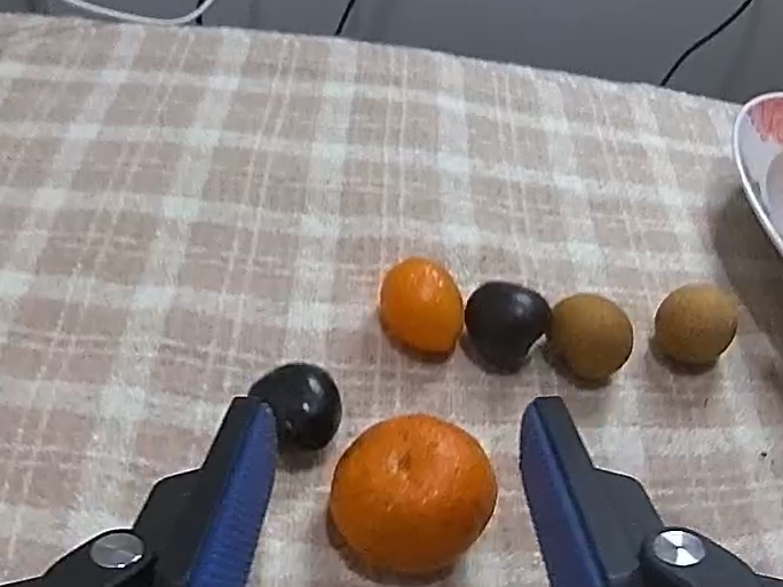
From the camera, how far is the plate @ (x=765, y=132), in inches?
The plate @ (x=765, y=132) sits about 11.3 inches away.
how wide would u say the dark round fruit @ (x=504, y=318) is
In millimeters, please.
I'd say 23 millimeters.
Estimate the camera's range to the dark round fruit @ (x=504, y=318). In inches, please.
The depth is 7.9 inches.
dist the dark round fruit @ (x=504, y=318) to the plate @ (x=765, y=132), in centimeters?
Somewhere around 17.6 centimeters.
